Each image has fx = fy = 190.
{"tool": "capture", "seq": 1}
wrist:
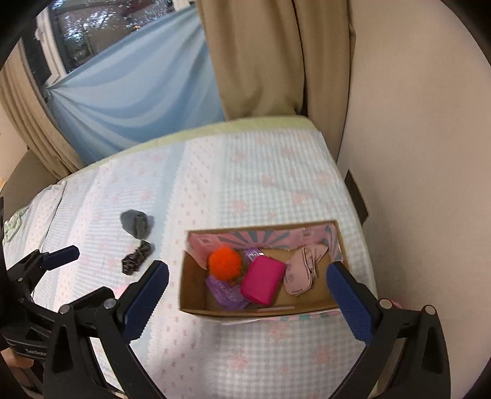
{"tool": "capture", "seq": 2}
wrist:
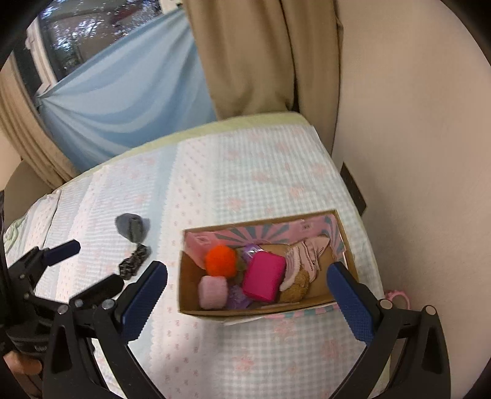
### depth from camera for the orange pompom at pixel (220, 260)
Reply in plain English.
It's about 36.4 centimetres away.

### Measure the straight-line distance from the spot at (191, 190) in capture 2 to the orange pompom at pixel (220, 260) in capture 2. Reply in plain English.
roughly 29.0 centimetres

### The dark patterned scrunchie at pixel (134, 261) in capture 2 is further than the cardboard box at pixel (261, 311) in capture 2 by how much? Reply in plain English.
Depth difference is 17.8 centimetres.

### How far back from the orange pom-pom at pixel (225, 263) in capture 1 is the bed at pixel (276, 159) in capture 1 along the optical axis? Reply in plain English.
The bed at pixel (276, 159) in capture 1 is farther by 23.0 centimetres.

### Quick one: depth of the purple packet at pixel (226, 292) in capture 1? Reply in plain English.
Approximately 38.6 centimetres.

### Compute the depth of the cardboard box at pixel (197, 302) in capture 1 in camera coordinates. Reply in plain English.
Approximately 35.4 centimetres.

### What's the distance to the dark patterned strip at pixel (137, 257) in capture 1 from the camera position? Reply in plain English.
About 45.9 centimetres.

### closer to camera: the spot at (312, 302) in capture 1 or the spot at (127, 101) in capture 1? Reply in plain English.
The nearer one is the spot at (312, 302) in capture 1.

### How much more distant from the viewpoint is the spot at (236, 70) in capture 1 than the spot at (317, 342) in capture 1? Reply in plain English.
Approximately 32.2 centimetres.

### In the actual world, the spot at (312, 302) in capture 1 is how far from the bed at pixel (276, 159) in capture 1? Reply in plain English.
roughly 44.3 centimetres

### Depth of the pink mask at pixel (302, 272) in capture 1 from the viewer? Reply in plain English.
That's 36.0 centimetres.

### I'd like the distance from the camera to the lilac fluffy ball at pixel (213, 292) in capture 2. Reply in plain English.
Close to 33.6 centimetres.

